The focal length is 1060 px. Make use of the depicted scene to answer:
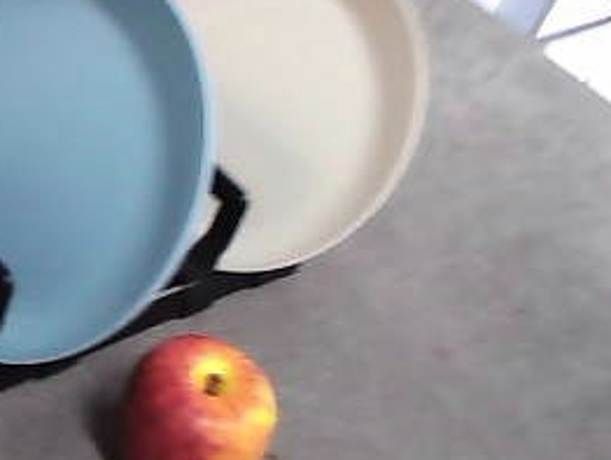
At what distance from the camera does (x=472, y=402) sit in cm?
62.7

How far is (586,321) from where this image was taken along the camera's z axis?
0.735 m

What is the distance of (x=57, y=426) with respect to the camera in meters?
0.501

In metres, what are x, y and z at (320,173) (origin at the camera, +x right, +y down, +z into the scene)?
(0.008, -0.031, 0.603)

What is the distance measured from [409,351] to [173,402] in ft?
0.723

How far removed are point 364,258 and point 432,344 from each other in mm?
78

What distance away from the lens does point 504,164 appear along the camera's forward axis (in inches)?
33.67

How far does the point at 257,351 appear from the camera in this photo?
1.950 ft

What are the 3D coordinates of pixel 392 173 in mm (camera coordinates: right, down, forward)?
(45, -29, 562)

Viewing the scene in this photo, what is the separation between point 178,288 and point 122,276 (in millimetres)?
112

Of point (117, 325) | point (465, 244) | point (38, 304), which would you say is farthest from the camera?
point (465, 244)

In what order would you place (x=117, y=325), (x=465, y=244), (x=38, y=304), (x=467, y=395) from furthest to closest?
1. (x=465, y=244)
2. (x=467, y=395)
3. (x=38, y=304)
4. (x=117, y=325)

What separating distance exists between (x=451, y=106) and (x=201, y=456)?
51.4 cm

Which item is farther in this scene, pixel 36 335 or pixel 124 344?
pixel 124 344

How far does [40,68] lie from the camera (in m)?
0.513

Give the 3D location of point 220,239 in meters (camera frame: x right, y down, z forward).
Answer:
(-0.047, 0.005, 0.579)

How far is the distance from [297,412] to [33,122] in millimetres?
207

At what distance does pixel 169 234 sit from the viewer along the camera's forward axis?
0.454 meters

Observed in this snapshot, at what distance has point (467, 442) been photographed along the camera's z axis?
602 mm

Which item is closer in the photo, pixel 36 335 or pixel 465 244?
pixel 36 335

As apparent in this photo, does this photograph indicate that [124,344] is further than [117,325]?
Yes

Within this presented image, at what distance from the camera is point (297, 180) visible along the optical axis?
0.607 meters

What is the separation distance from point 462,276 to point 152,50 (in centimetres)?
31.9
